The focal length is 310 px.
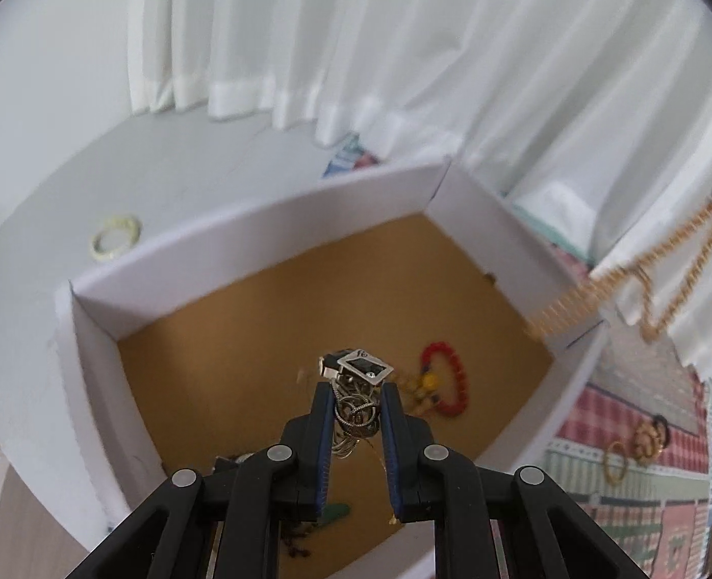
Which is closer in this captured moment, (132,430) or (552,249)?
(132,430)

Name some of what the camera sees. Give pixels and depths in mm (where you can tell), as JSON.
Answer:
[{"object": "small dark chain", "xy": [298, 547]}, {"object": "pale ring", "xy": [117, 234]}, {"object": "square dark pendant", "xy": [364, 366]}, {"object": "patterned mat", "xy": [628, 417]}, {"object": "white box", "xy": [254, 238], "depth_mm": 294}, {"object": "red bead bracelet", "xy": [451, 376]}]

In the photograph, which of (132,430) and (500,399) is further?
(500,399)

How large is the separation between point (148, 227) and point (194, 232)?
7.71 inches

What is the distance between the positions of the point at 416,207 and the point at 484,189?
0.358ft

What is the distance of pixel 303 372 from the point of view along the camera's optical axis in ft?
0.930

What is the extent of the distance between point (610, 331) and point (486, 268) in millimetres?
297

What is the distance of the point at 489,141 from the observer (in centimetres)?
44.6

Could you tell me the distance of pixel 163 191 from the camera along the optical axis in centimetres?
40.5

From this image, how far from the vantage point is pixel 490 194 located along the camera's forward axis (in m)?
0.364

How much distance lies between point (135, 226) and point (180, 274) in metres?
0.184

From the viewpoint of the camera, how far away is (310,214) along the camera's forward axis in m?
0.319

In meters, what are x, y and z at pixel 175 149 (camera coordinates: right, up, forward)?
(-0.333, 0.268, 0.475)

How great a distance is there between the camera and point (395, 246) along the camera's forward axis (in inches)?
16.02

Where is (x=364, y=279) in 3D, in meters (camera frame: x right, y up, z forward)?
(0.010, 0.011, 0.363)

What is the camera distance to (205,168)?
0.452 metres

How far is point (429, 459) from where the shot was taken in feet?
0.238
